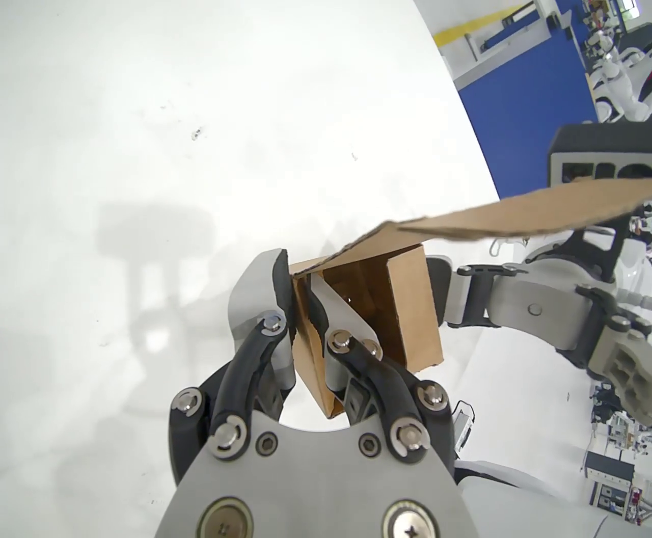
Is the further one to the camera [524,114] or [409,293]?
[524,114]

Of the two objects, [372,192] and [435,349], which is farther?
[372,192]

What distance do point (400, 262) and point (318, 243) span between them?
11.9 centimetres

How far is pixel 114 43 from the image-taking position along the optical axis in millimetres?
154

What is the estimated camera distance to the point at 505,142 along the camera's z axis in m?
0.842

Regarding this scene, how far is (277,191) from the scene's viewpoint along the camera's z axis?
218 mm

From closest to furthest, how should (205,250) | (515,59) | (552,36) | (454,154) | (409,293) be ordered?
(409,293) → (205,250) → (454,154) → (552,36) → (515,59)

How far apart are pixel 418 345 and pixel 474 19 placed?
3.458 metres

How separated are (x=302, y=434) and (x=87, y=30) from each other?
274mm

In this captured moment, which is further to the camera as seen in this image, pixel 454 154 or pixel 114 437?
pixel 454 154

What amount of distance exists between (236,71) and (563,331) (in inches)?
12.36

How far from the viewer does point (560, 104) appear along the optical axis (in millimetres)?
664

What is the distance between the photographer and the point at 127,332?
155 millimetres

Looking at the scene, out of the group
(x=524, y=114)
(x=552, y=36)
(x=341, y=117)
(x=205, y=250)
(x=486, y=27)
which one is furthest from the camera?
(x=486, y=27)

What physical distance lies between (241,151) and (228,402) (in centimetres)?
19.8

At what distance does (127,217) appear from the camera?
158mm

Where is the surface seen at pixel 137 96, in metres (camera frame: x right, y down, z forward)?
(-0.128, -0.128, 0.162)

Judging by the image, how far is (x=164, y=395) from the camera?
6.50 inches

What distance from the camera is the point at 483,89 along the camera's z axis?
0.785m

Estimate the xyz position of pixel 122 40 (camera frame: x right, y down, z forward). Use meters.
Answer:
(-0.140, -0.169, 0.156)

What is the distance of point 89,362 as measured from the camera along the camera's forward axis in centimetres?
14.3

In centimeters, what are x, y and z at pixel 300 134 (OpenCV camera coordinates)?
(-1.6, -13.7, 23.3)

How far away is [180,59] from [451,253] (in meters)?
0.385
